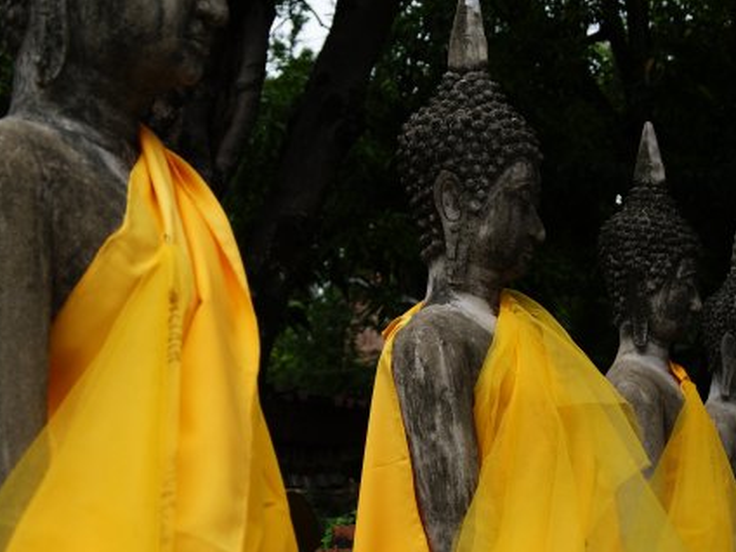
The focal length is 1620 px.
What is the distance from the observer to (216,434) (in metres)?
2.26

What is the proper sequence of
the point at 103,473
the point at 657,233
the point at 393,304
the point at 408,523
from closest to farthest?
1. the point at 103,473
2. the point at 408,523
3. the point at 657,233
4. the point at 393,304

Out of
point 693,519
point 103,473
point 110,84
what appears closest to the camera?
point 103,473

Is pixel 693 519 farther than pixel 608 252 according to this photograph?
No

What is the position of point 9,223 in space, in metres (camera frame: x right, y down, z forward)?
(-0.49, -0.07, 2.24)

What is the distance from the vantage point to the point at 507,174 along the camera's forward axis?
409cm

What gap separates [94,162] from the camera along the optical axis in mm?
2459

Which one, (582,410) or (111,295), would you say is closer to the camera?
(111,295)

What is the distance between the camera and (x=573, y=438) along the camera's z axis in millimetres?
3936

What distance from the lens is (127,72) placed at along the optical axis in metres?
2.55

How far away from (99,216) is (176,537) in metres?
0.50

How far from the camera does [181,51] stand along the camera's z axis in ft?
8.43

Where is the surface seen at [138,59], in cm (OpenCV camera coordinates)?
(-36, -34, 254)

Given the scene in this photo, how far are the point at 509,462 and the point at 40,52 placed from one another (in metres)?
1.61

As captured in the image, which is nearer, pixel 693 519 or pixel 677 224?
pixel 693 519

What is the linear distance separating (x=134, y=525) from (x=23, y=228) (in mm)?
449

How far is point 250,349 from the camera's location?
2.47 metres

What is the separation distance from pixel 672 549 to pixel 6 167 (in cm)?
241

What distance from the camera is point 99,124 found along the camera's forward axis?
255cm

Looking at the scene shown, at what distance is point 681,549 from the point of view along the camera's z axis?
164 inches

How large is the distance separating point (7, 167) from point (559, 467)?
186 cm

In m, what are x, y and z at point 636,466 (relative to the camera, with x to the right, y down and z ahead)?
(0.67, 0.47, 4.03)

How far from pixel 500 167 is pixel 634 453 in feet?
2.61
